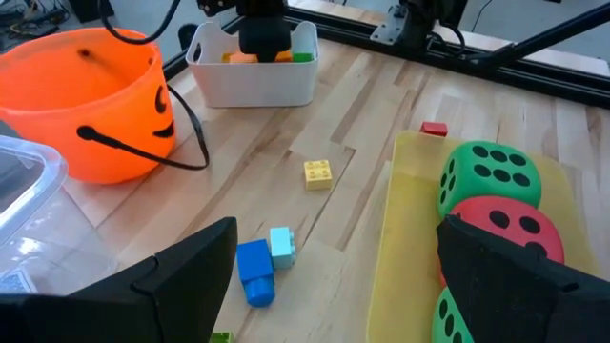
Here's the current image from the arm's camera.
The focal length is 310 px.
Query: If this photo were printed on thin paper, held up to a light and viewed from the back, on which side would the six-dot green die seen at 488,170 be: left or right?
Result: Left
Query: If the block seen at 318,176 and the six-dot green die seen at 488,170 were accidentally swapped, on which side of the six-dot green die seen at 488,170 would the block seen at 318,176 then be, right or left?
Result: Right
